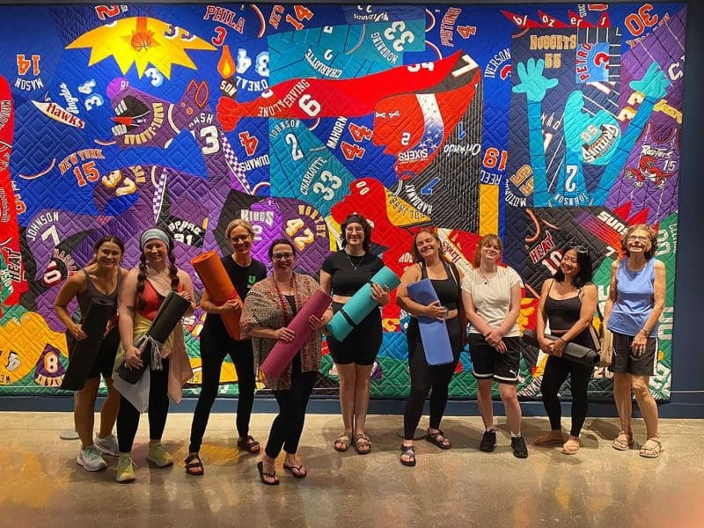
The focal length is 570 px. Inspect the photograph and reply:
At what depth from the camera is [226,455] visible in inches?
138

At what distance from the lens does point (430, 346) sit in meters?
3.32

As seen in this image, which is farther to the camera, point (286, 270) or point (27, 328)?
point (27, 328)

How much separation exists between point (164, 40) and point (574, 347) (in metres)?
3.48

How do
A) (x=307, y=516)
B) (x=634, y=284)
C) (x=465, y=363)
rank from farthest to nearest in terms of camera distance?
(x=465, y=363), (x=634, y=284), (x=307, y=516)

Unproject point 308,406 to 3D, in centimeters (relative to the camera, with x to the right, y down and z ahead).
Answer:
(-32, 105, 424)

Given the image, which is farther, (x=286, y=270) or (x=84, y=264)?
(x=84, y=264)

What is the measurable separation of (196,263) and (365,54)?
2.04 metres

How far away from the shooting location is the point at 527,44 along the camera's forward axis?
4.06 meters

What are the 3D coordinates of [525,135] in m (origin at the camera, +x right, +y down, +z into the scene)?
(1.25, -0.92, 4.10)

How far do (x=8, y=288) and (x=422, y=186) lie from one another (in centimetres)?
314

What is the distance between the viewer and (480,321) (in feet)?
11.3

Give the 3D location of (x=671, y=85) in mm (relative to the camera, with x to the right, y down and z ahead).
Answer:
(2261, -1263, 4055)

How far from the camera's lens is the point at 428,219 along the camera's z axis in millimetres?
4160

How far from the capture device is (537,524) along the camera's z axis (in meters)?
2.74

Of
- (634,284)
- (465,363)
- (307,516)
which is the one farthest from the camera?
(465,363)

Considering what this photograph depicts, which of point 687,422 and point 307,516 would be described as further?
point 687,422

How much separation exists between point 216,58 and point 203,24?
257 mm

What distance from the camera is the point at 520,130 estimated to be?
4.10m

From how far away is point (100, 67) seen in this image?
4.12 meters

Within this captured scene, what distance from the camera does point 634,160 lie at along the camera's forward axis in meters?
4.09

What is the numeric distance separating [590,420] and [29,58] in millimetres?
4829

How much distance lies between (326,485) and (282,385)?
638 mm
